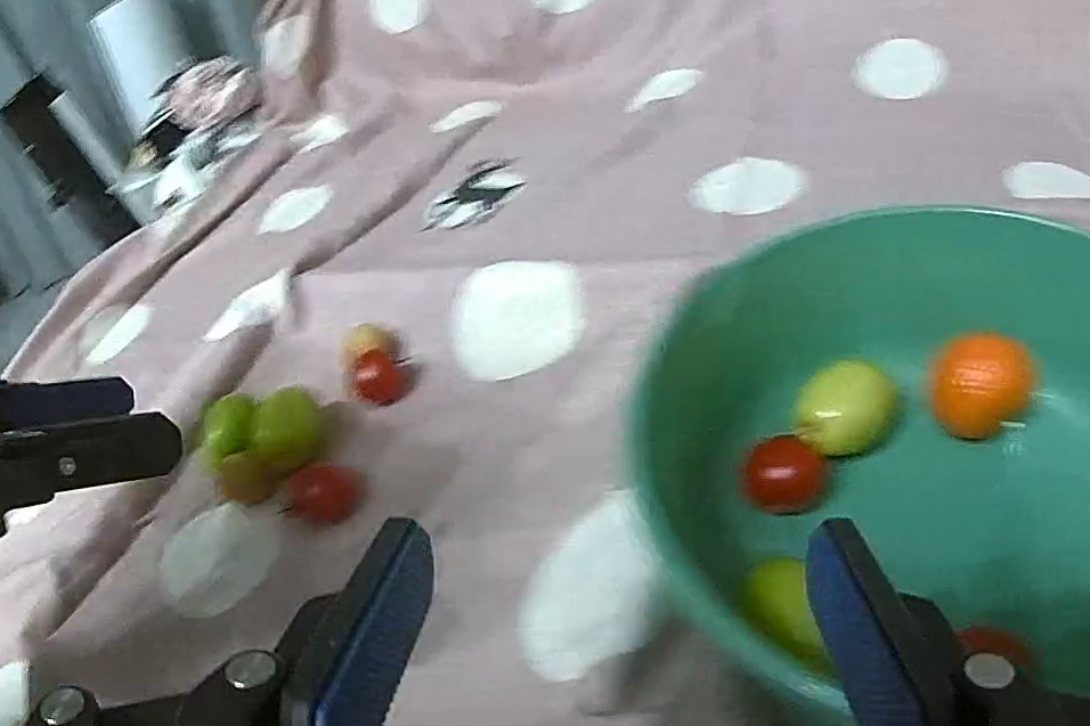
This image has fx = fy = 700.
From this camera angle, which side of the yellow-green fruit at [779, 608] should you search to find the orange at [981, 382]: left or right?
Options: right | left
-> right
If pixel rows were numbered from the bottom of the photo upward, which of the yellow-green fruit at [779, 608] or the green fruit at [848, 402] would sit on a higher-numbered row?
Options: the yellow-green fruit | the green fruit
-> the green fruit
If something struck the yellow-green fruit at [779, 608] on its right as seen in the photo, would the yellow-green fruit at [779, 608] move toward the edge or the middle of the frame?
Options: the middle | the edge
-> the middle
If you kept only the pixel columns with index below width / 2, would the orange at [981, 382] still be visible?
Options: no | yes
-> no
